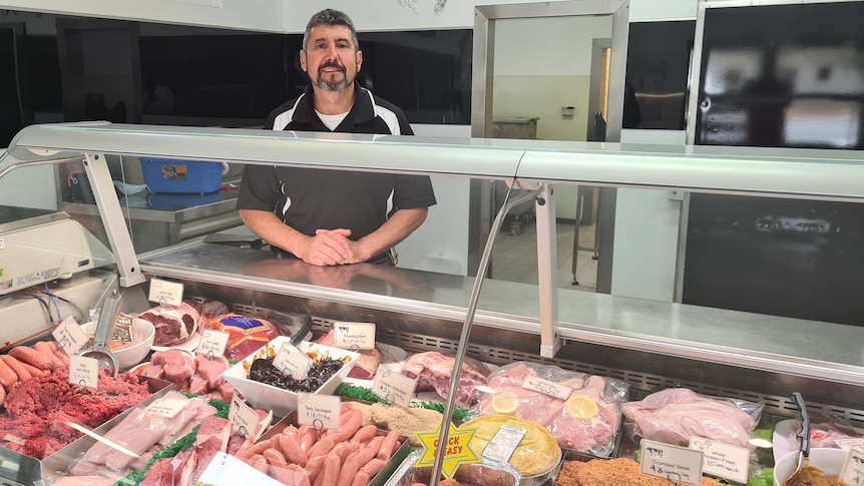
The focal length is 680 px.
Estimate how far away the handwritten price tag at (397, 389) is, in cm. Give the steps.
Opposite edges: (374, 378), (413, 396)
Actual size ≈ 13.8 cm
Size in pixels = √((413 − 374)² + (396 − 378)²) = 43 px
Depth = focal length × actual size / size in pixels = 680 × 13.8 / 43 = 218.2 cm
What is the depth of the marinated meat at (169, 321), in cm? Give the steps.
Opposite edges: (137, 316), (200, 316)
Actual size ≈ 25.9 cm
Size in pixels = 200 − 137 = 63 px
Depth = focal length × actual size / size in pixels = 680 × 25.9 / 63 = 279.6 cm
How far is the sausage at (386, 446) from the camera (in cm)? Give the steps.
Opposite edges: (395, 431), (382, 460)
Actual size ≈ 9.3 cm
Size in pixels = √((395 − 382)² + (460 − 431)²) = 32 px
Depth = focal length × actual size / size in pixels = 680 × 9.3 / 32 = 197.6 cm
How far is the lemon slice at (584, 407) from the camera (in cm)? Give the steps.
Opposite edges: (564, 407), (599, 407)
Actual size ≈ 10.8 cm
Size in pixels = 599 − 564 = 35 px
Depth = focal length × actual size / size in pixels = 680 × 10.8 / 35 = 209.8 cm
